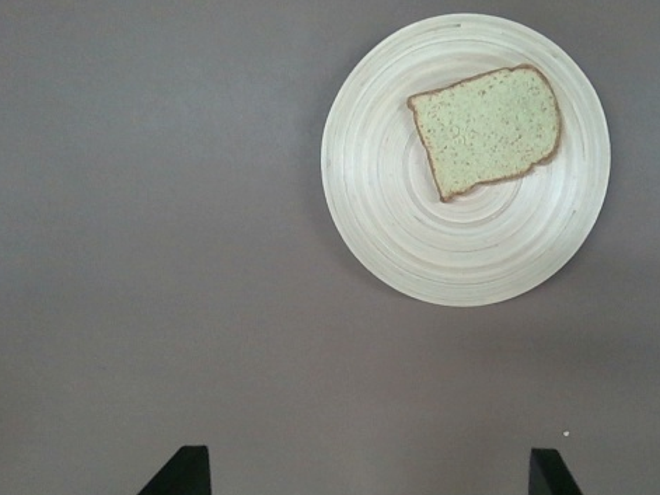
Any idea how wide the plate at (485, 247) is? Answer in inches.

12.1

